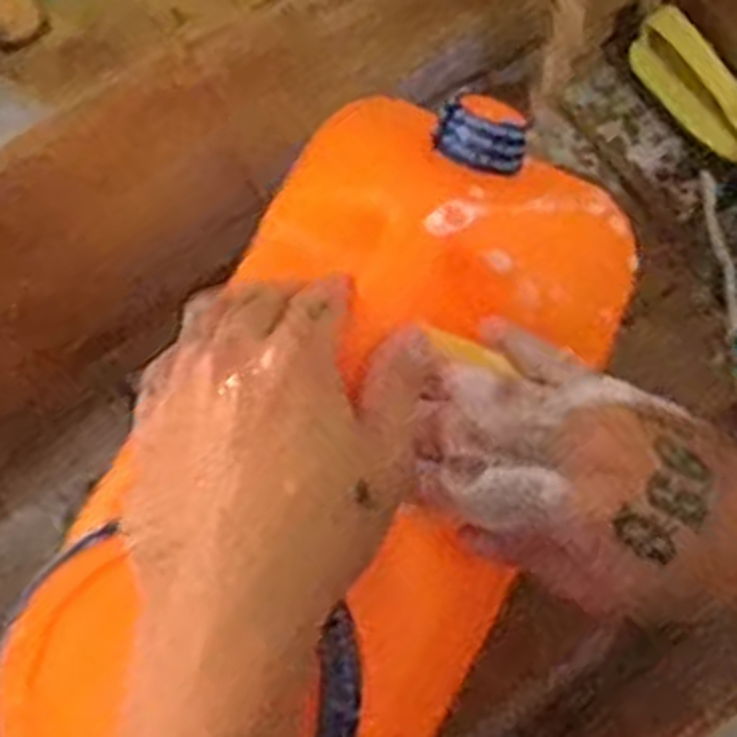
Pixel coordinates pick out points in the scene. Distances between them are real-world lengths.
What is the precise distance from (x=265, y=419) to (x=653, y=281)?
0.537m

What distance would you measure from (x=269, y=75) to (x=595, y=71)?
335 millimetres

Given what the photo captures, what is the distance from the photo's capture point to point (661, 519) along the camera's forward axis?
0.424 meters

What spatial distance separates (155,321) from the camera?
861 millimetres

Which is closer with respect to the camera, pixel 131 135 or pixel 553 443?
pixel 553 443

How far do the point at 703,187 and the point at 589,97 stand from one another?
11.6cm

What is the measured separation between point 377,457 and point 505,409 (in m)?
0.084

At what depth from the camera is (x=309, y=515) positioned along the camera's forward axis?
0.366 metres

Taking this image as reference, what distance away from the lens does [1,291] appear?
0.745m

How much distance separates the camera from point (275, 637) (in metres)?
0.357

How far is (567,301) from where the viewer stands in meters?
0.466

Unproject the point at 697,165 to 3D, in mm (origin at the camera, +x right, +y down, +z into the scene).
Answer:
(255, -157, 863)

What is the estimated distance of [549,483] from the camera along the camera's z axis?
428 mm

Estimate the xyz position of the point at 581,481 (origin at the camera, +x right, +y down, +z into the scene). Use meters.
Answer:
(0.079, 0.042, 0.428)

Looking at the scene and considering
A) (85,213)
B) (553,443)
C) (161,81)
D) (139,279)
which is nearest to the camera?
(553,443)

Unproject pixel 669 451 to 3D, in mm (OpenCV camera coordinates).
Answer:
(116, 32, 438)

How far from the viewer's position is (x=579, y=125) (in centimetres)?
87.5

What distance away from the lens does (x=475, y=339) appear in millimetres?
473

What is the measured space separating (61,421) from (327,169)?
1.561 ft

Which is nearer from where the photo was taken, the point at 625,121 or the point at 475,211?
the point at 475,211

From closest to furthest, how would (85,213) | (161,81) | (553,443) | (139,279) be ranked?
(553,443)
(161,81)
(85,213)
(139,279)

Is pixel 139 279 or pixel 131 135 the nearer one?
pixel 131 135

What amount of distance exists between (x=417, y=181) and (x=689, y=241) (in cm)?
44.9
